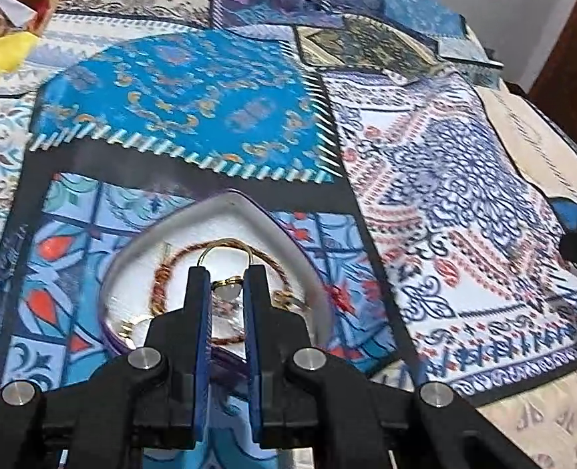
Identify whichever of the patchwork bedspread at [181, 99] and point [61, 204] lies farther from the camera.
the patchwork bedspread at [181, 99]

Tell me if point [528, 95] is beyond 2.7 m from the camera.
no

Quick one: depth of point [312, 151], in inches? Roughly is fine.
approximately 12 in

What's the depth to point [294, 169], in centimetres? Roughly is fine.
approximately 29 cm

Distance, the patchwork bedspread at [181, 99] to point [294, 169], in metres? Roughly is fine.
approximately 0.10 m

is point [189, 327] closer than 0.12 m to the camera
yes

